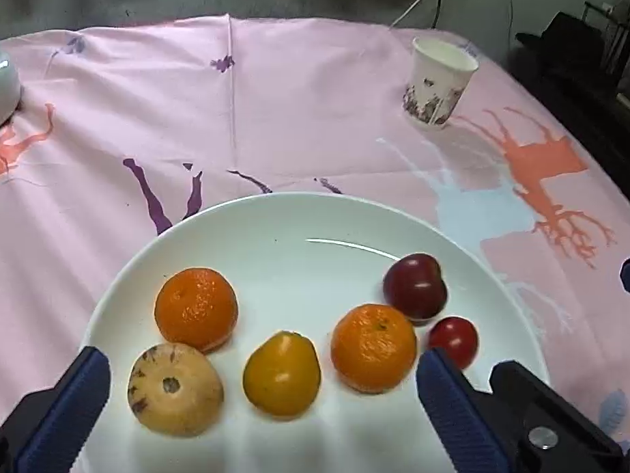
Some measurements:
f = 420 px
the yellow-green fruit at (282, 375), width 0.036 metres
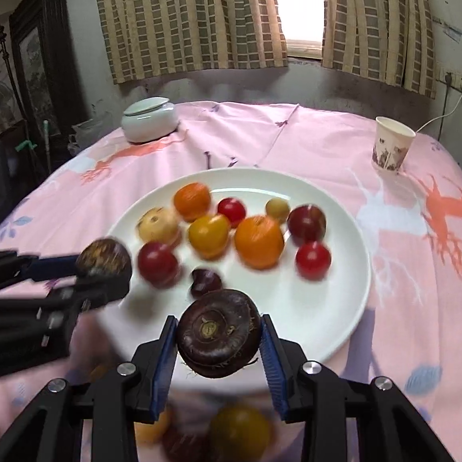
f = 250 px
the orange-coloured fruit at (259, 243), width 0.042 metres
